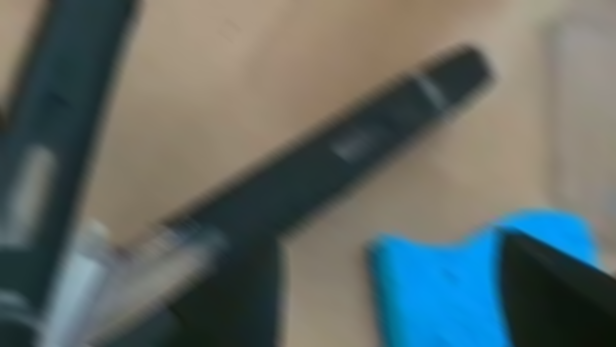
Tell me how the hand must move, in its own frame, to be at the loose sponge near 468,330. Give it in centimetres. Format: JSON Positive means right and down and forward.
{"right_cm": 4.5, "down_cm": 8.5, "forward_cm": 9.4}
